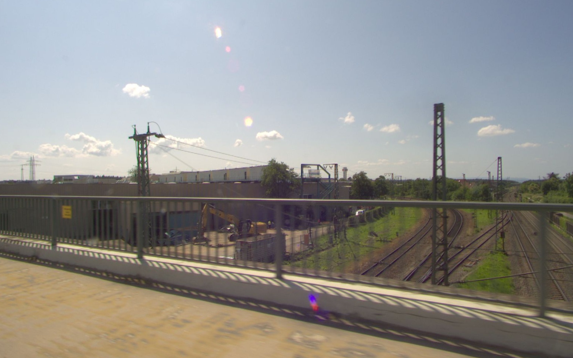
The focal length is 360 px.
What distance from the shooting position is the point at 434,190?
15.9 metres

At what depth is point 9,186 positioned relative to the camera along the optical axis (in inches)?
2258

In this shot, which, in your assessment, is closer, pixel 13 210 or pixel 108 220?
pixel 108 220

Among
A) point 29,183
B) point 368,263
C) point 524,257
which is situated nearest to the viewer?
point 368,263

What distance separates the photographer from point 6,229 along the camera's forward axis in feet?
25.0

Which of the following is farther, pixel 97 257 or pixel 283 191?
pixel 283 191

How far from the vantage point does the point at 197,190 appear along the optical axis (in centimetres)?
7482

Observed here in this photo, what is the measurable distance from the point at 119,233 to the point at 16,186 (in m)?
66.6

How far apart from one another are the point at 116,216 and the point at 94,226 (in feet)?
2.08

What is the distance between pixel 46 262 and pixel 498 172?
5559 centimetres

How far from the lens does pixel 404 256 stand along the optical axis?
4853 cm

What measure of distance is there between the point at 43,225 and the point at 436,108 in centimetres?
1486

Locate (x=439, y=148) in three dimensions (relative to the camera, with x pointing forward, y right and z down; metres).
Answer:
(15.94, 6.57, -1.27)

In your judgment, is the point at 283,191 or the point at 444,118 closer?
the point at 444,118

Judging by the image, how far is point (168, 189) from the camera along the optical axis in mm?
71468

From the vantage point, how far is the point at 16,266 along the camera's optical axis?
5953mm

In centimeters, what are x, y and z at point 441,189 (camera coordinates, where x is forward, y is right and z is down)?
(1568, 659, 42)

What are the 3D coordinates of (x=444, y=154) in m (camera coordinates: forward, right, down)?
(15.78, 6.73, -1.00)

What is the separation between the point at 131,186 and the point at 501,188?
6100 centimetres

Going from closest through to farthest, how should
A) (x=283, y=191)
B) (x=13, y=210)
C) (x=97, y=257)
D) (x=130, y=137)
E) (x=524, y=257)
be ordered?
1. (x=97, y=257)
2. (x=13, y=210)
3. (x=130, y=137)
4. (x=524, y=257)
5. (x=283, y=191)

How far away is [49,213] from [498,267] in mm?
45738

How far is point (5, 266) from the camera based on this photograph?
5965mm

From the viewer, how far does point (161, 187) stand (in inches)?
2784
